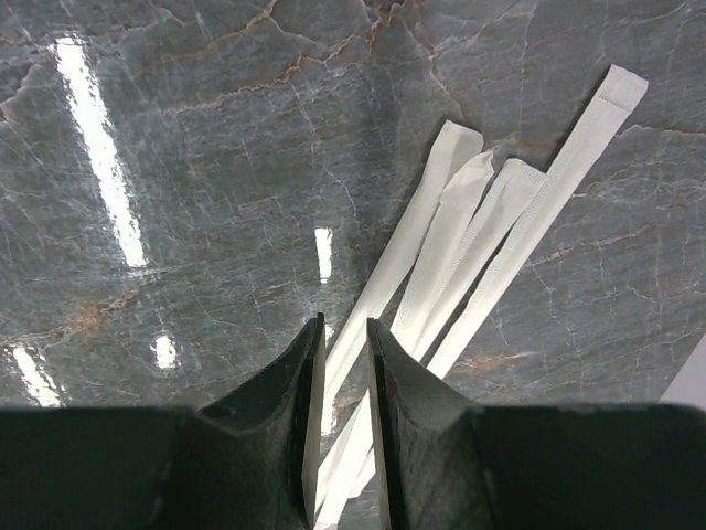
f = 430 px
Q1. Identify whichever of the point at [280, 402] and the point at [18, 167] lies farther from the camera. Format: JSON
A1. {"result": "point at [18, 167]"}

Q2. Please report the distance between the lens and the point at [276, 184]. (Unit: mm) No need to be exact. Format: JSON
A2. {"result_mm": 136}

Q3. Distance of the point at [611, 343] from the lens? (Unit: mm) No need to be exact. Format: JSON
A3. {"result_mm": 198}

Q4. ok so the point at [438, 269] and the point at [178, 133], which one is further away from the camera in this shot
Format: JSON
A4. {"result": "point at [438, 269]"}

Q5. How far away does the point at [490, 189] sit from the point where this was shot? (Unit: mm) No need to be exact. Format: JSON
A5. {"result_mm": 143}

